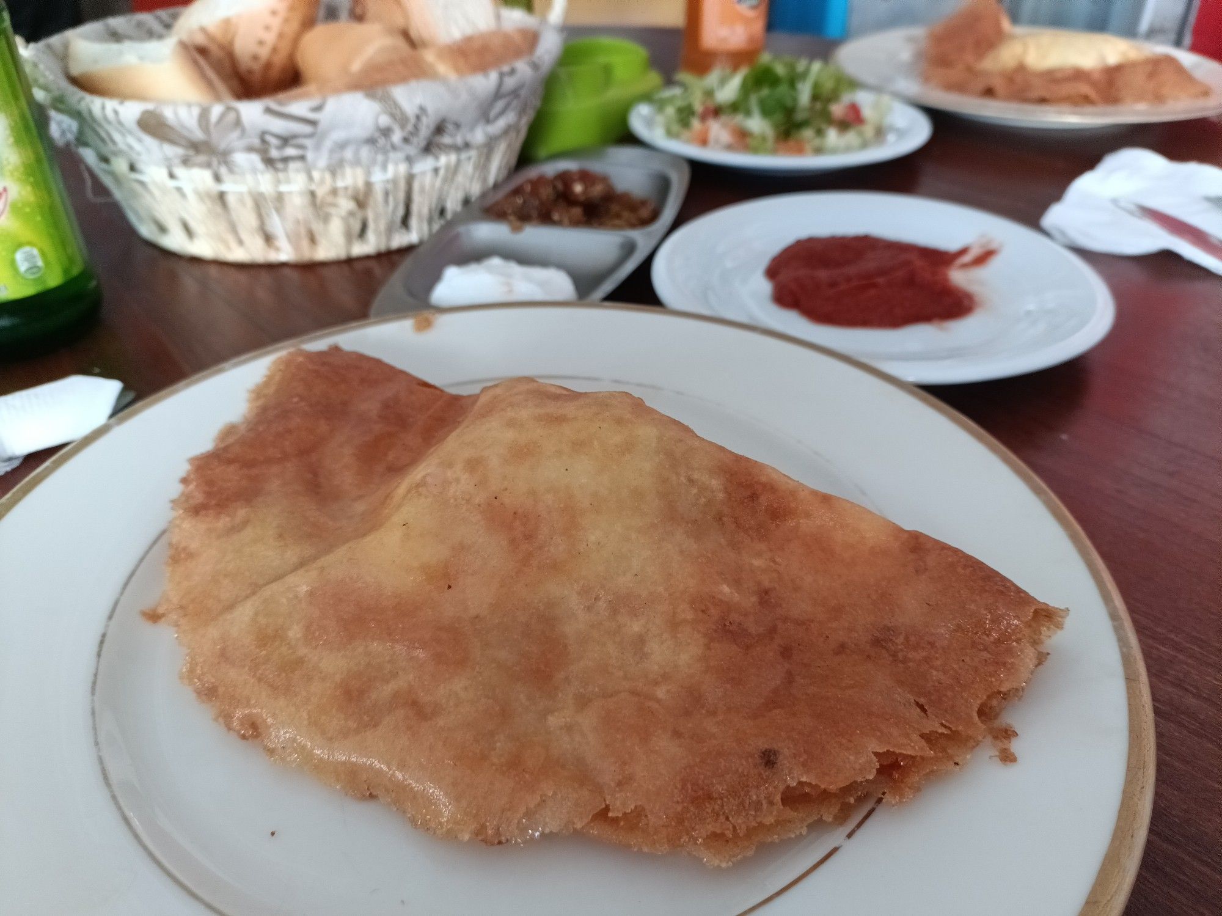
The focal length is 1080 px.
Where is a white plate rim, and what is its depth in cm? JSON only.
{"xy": [913, 366], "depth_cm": 37.5}
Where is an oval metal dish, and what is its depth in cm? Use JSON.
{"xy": [547, 242], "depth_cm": 49.9}
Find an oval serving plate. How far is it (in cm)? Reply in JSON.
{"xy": [905, 352], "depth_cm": 41.3}
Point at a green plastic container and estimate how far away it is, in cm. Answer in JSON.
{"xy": [590, 95], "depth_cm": 61.3}
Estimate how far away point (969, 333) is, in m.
0.423
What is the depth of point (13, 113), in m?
0.367
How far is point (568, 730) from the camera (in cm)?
25.9
